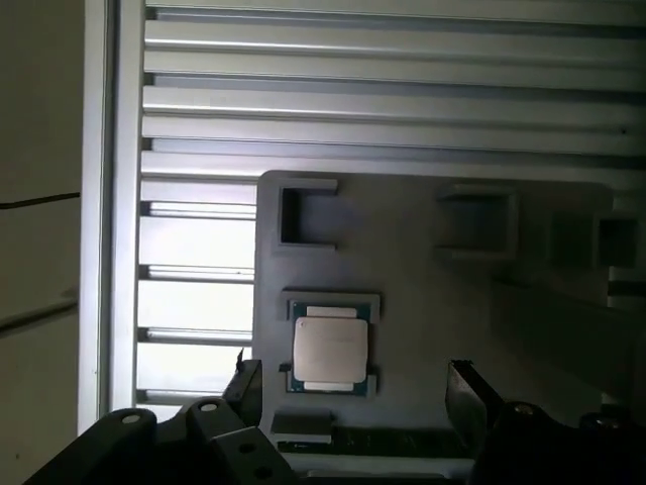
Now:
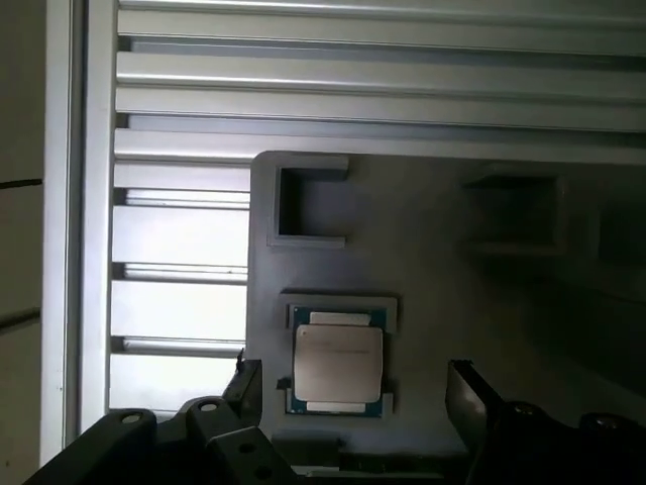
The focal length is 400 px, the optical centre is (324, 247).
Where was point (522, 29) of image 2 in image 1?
[487, 67]
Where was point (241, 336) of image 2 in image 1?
[249, 327]
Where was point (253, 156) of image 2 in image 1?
[259, 174]
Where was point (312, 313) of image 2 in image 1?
[308, 307]
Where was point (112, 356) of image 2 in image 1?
[139, 344]
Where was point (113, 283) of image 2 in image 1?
[140, 282]
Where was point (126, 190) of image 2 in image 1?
[151, 203]
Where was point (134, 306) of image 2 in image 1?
[158, 302]
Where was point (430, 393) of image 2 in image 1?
[409, 376]
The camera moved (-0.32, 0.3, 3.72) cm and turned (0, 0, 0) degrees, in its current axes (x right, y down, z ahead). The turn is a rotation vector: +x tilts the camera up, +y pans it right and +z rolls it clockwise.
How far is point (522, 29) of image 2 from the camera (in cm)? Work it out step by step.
Match in image 1: (487, 67)
Lens distortion: small
With the camera's turn undone = (487, 67) rotated by (0, 0, 0) degrees = (487, 67)
Disparity in y = 67 - 29 = 38 px
Pixels from centre = 67 - 247 = -180 px
Depth = (focal length * move down - pixels from centre * move ahead) / disparity = (400 * 0.3 - (-180) * 3.72) / 38 = (120 - (-669.6)) / 38 = 789.6 / 38 = 20.8 cm
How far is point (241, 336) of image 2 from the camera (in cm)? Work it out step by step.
Match in image 1: (249, 327)
Lens distortion: small
With the camera's turn undone = (249, 327) rotated by (0, 0, 0) degrees = (249, 327)
Disparity in y = 327 - 336 = -9 px, too small to triangulate
Depth ~ 21.2 cm
